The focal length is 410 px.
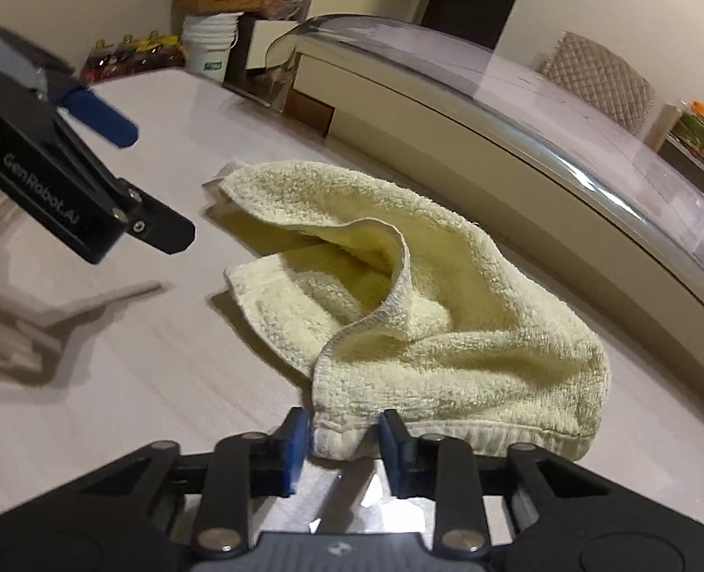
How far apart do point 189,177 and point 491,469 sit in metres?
0.267

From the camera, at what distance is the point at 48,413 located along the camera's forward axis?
0.419 ft

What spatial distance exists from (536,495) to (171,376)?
0.482ft

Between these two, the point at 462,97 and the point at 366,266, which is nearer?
the point at 366,266

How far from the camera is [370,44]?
0.366m

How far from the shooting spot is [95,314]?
16.9cm

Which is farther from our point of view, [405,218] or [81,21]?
[81,21]

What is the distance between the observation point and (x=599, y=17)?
1165mm

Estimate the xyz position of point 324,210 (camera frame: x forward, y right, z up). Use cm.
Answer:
(23.3, -1.5, 4.3)

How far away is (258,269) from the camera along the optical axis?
207 mm

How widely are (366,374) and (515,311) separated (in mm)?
75

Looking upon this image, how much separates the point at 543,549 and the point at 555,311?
0.157 metres

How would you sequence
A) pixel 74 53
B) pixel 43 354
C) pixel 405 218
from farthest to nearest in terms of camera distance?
1. pixel 74 53
2. pixel 405 218
3. pixel 43 354

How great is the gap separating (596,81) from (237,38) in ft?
5.823

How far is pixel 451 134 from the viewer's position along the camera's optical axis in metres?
0.325

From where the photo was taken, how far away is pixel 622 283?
0.297 meters

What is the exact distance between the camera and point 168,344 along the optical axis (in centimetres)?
17.1

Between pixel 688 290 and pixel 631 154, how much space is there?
321mm

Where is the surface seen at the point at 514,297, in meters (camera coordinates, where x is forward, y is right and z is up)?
(0.184, 0.076, -0.005)

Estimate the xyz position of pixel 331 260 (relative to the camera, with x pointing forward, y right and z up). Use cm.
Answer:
(22.9, -1.1, 1.4)

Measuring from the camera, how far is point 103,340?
161mm

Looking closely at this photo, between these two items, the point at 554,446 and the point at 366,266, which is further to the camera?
the point at 366,266

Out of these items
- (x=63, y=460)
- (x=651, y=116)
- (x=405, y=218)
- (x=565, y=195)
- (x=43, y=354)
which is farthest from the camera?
(x=651, y=116)
